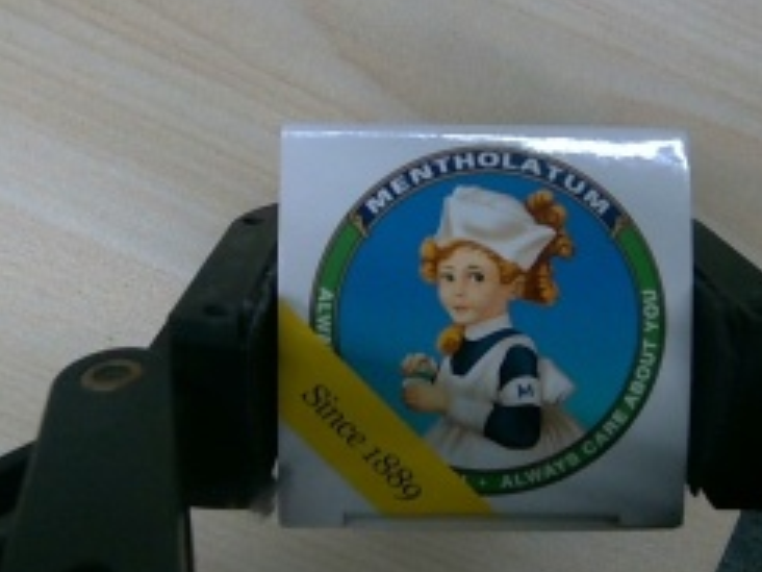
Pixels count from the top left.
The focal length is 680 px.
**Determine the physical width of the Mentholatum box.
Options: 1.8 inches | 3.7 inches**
1.8 inches

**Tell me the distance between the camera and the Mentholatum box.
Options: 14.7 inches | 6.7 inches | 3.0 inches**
3.0 inches

